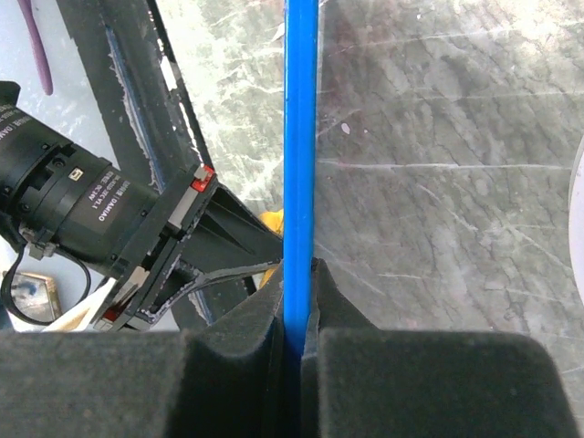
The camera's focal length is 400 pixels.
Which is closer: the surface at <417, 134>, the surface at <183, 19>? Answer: The surface at <417, 134>
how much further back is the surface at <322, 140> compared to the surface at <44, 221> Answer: Roughly 77mm
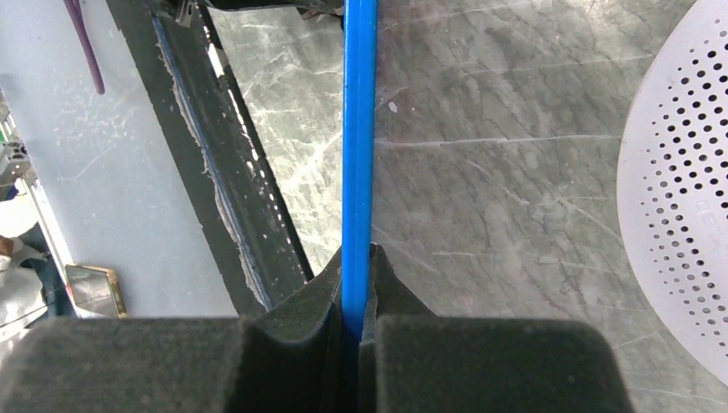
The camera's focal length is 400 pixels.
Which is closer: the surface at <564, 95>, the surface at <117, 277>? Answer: The surface at <564, 95>
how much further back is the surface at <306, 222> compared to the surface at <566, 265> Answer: Roughly 111mm
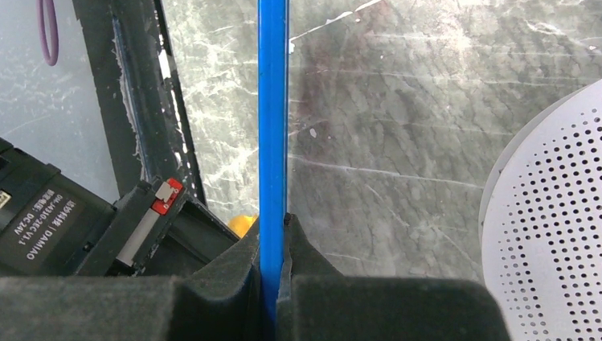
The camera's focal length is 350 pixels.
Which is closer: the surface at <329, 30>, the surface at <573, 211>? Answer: The surface at <573, 211>
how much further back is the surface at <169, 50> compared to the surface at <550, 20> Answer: Roughly 140mm
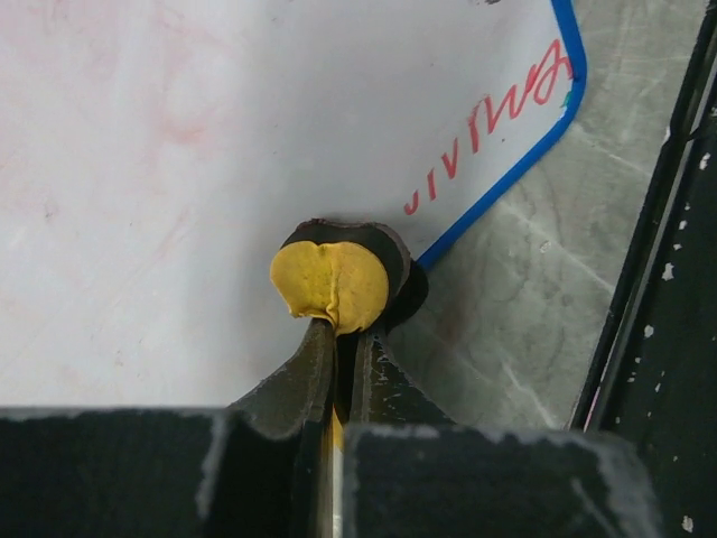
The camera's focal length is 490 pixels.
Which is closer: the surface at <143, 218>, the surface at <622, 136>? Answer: The surface at <622, 136>
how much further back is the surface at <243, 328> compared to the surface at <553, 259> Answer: Roughly 26mm
